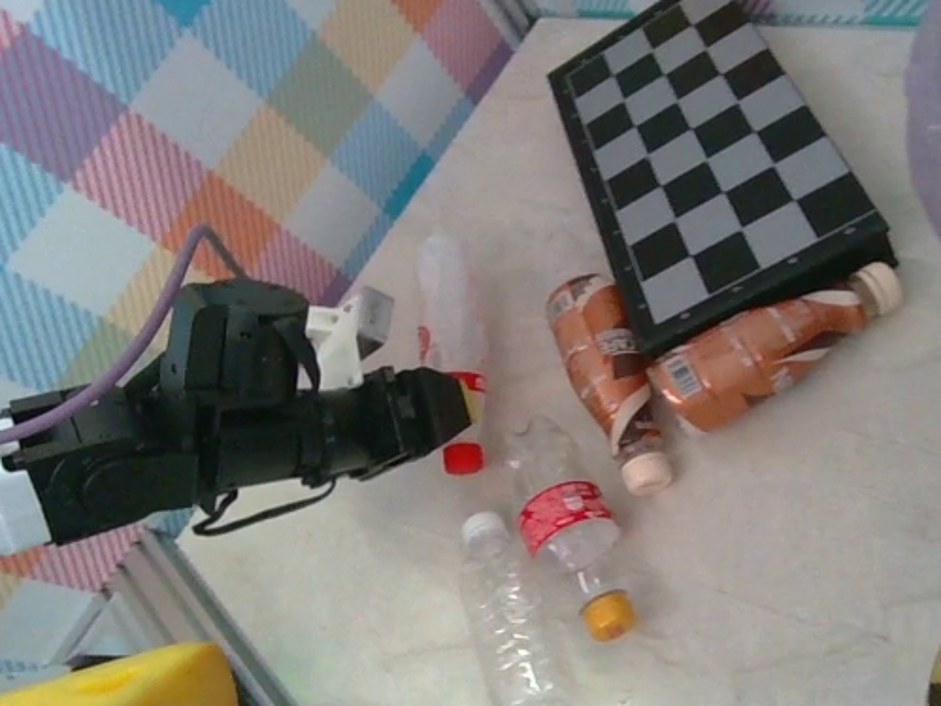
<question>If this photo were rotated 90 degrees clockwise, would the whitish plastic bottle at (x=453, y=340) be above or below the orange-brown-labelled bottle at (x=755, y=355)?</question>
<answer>above</answer>
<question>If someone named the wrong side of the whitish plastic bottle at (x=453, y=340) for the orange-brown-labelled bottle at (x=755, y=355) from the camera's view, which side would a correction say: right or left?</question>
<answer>right</answer>
